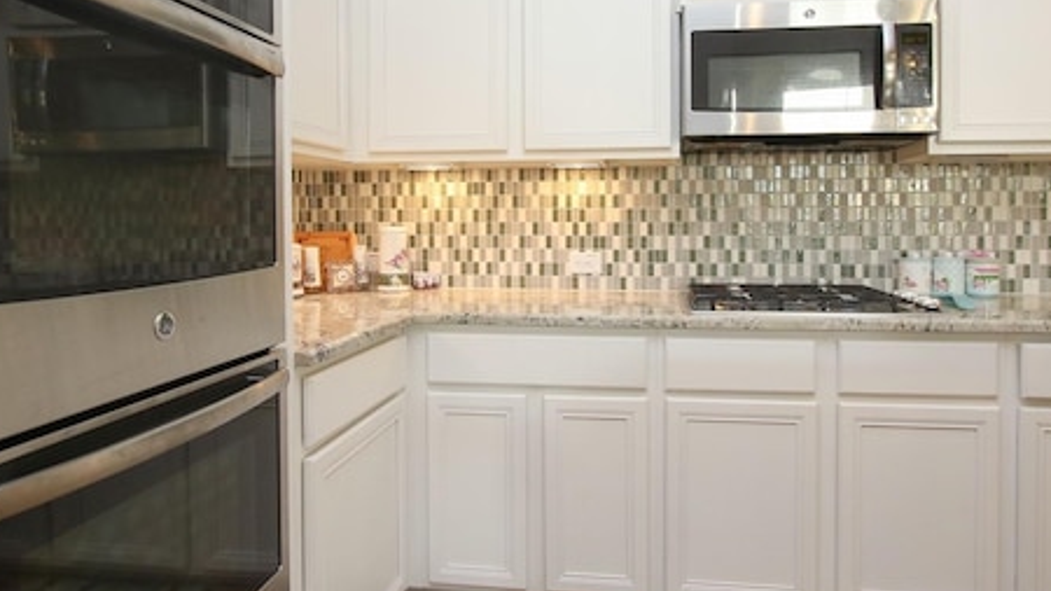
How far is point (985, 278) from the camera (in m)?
2.143
